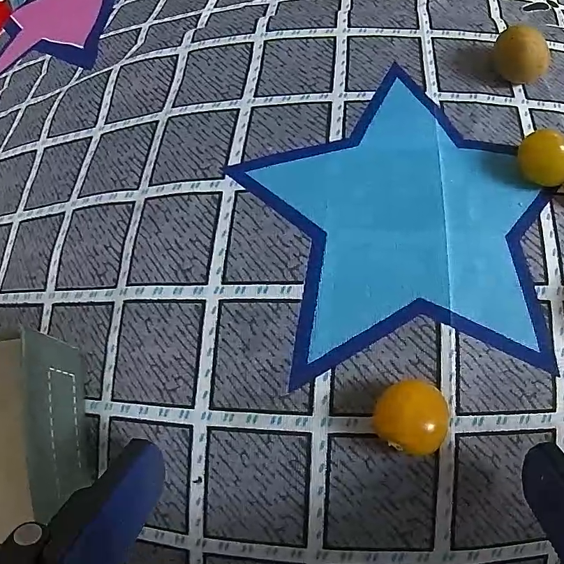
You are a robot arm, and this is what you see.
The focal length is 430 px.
teleop here, will the yellow cherry tomato at (412, 410) fit between the pads at 4 cm open?
Yes.
Camera-wise, the blue star at (415, 215) or the yellow cherry tomato at (412, 410), which is closer?
yellow cherry tomato
